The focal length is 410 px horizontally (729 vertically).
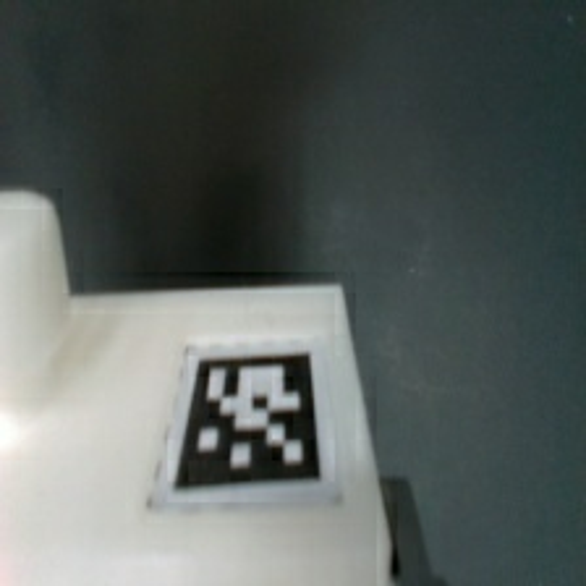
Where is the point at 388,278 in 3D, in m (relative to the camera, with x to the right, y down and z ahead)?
(0.030, -0.002, 0.136)

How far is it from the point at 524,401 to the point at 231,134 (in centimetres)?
11.6

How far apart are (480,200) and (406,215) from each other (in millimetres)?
23

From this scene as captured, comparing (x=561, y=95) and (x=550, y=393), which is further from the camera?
(x=550, y=393)

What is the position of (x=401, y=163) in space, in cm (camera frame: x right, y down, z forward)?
(3.2, -2.1, 12.6)

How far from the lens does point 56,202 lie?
12.9 cm

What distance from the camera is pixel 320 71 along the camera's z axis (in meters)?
0.119

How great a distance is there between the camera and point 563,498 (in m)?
0.161

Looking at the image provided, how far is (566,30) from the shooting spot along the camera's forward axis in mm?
117

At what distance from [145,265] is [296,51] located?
0.062m

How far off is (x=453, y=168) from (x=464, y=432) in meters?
0.058

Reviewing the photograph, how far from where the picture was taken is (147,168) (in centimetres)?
12.6

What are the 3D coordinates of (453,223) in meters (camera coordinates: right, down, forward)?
(0.050, -0.012, 0.132)

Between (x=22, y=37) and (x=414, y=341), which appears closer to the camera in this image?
(x=22, y=37)

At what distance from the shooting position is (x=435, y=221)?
0.431ft

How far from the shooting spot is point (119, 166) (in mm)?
126

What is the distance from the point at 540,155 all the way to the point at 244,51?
91 mm

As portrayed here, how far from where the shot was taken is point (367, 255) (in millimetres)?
134

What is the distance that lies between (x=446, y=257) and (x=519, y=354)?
36 millimetres

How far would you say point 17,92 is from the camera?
0.120 meters
